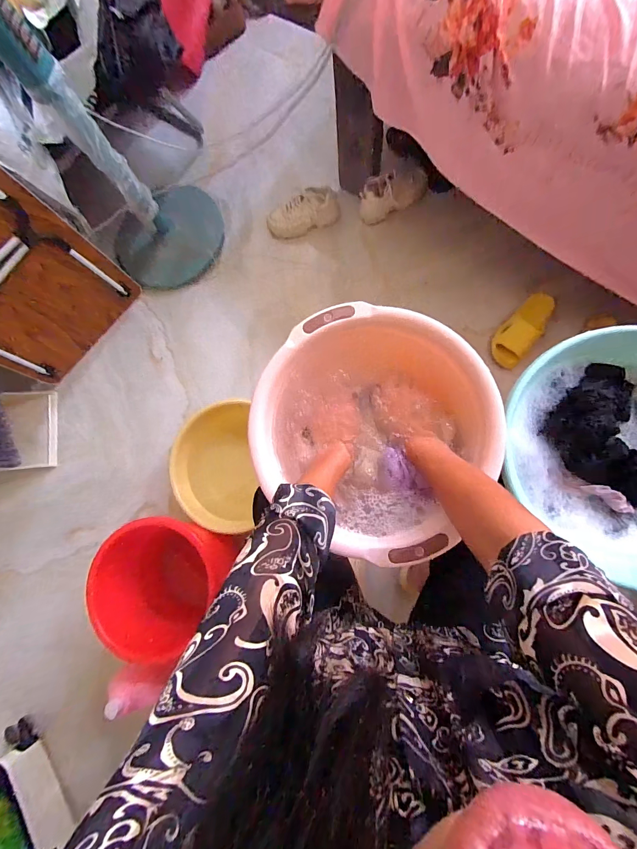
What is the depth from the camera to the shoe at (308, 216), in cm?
114.9
